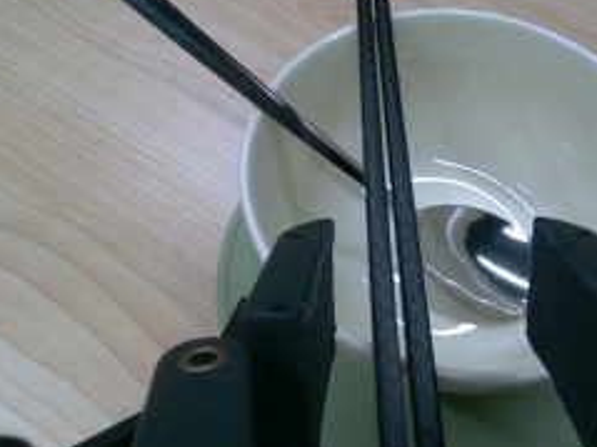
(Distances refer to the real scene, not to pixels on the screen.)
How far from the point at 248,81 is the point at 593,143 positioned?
10.8 centimetres

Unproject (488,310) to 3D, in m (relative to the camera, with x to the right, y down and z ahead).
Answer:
(0.061, 0.028, 0.169)

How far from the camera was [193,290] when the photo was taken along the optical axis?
207 millimetres

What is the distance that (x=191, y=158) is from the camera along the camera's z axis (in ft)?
0.778

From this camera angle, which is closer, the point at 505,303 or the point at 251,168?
the point at 251,168

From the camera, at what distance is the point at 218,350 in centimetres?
7.1

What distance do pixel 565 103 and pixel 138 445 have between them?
0.161 meters

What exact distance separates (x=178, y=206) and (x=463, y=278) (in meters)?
0.117

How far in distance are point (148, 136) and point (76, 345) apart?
92 mm

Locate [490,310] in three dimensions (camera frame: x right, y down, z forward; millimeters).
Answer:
(62, 28, 169)

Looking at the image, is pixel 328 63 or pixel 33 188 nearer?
pixel 328 63

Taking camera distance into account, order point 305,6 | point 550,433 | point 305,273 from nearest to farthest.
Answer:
point 305,273 → point 550,433 → point 305,6

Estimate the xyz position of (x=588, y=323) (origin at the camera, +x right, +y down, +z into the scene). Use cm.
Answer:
(4.1, 1.4, 7.1)

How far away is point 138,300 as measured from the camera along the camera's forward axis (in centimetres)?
20.7

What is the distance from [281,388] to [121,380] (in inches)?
5.28

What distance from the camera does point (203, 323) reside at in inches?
7.86

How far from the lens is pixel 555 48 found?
0.530 feet

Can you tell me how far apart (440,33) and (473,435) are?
0.131 m

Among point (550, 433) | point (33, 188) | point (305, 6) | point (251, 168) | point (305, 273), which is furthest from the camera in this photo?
point (305, 6)

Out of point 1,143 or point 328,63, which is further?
point 1,143

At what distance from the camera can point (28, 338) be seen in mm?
203

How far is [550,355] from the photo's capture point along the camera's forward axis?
0.086 metres

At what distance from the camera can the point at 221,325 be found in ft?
0.646
